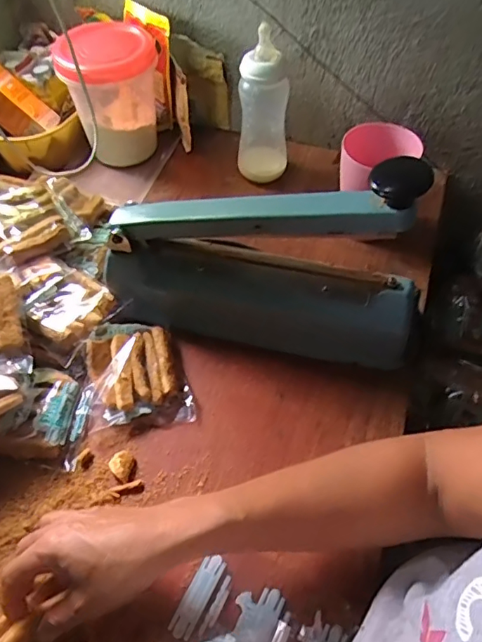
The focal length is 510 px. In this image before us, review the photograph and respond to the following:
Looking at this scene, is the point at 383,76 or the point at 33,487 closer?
the point at 33,487

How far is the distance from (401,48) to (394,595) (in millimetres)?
567

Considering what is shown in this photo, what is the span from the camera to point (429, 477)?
0.344 metres

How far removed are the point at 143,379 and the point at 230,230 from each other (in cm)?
16.0

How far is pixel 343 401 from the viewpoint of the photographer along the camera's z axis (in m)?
0.485

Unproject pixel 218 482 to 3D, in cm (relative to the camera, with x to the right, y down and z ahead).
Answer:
(-2.0, 13.9, 44.1)

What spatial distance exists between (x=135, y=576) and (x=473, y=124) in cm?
61.4

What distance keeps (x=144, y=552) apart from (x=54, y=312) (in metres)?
0.271

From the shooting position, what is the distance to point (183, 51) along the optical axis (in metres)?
0.675

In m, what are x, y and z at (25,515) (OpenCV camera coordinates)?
(-0.177, 0.160, 0.423)

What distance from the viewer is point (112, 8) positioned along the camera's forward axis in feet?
2.253

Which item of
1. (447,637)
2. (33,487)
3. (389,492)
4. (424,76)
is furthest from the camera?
(424,76)

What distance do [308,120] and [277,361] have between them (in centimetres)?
37.0

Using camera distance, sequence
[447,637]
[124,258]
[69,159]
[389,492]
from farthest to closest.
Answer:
1. [69,159]
2. [124,258]
3. [389,492]
4. [447,637]

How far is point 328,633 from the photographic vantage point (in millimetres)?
373

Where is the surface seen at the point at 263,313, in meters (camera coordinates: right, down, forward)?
(0.021, -0.007, 0.491)

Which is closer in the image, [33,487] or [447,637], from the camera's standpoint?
[447,637]

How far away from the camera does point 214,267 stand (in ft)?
1.596

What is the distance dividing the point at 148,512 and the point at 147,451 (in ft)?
0.378

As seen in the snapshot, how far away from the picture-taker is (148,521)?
0.339 meters

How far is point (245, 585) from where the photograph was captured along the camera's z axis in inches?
15.41

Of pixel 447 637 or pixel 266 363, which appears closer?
pixel 447 637

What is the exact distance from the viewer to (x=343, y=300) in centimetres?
47.0
